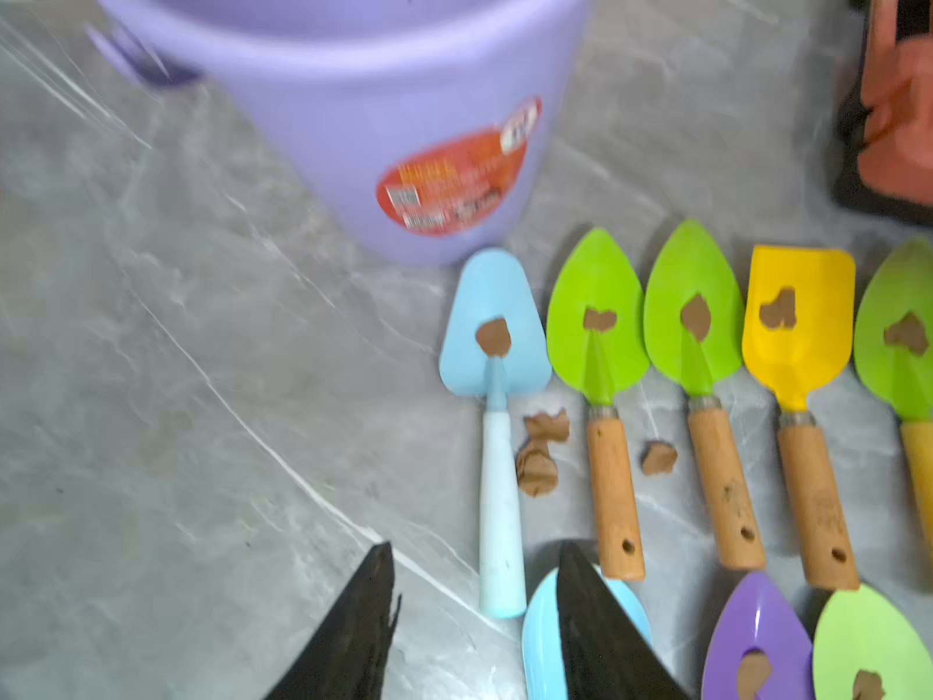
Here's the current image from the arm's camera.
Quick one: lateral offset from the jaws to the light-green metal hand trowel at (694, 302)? The horizontal offset in the image from the tool tip to the light-green metal hand trowel at (694, 302) is 5.9 inches to the right.
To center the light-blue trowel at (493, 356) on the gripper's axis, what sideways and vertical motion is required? In the tool frame, pointing the fingers straight at the light-blue trowel at (493, 356) calls for a shift of 0.5 inches to the right and 1.4 inches down.
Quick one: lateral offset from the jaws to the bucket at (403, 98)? The horizontal offset in the image from the tool tip to the bucket at (403, 98) is 0.9 inches to the left.
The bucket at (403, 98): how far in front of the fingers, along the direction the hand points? The fingertips would draw even with the bucket at (403, 98) after a forward move of 3.3 inches.
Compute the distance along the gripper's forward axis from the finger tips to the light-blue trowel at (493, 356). In the gripper's forward direction, the gap from the tips to the light-blue trowel at (493, 356) measures 6.7 inches.
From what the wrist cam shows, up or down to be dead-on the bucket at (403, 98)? For pointing at the bucket at (403, 98), the required shift in the wrist image is up.
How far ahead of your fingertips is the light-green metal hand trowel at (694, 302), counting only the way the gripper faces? The axial distance from the jaws to the light-green metal hand trowel at (694, 302) is 7.3 inches.
